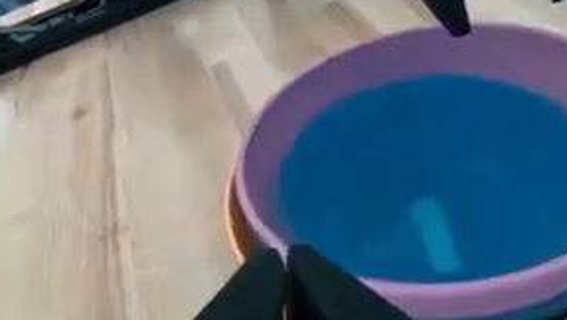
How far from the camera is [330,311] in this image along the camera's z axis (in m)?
0.080

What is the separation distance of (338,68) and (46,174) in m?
0.275

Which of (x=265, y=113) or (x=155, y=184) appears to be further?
(x=155, y=184)

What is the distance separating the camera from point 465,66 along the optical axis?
29.4cm

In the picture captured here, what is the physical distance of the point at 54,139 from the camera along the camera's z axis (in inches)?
20.25

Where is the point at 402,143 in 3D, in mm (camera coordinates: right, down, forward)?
(55, -8, 308)

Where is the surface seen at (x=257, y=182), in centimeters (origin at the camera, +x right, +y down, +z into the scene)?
(-1.1, 0.9, 26.1)

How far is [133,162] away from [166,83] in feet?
0.340

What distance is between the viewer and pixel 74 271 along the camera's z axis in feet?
1.251

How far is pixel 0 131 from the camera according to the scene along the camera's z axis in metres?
0.549

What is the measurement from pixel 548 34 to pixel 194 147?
0.252 metres

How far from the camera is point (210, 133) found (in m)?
0.458

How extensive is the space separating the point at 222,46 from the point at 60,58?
0.619 feet

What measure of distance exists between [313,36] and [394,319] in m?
0.462

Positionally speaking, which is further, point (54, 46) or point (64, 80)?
point (54, 46)

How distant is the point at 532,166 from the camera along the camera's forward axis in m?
0.278

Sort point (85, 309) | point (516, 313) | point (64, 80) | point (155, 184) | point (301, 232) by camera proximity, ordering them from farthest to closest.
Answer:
point (64, 80), point (155, 184), point (85, 309), point (301, 232), point (516, 313)

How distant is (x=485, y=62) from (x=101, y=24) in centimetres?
46.6

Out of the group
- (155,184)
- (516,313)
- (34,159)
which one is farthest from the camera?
(34,159)

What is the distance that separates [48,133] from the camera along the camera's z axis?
52.4 cm

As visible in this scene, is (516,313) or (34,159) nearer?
(516,313)

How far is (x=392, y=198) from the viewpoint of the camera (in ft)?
0.986

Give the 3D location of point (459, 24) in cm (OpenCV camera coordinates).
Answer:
(5.6, -4.4, 21.5)
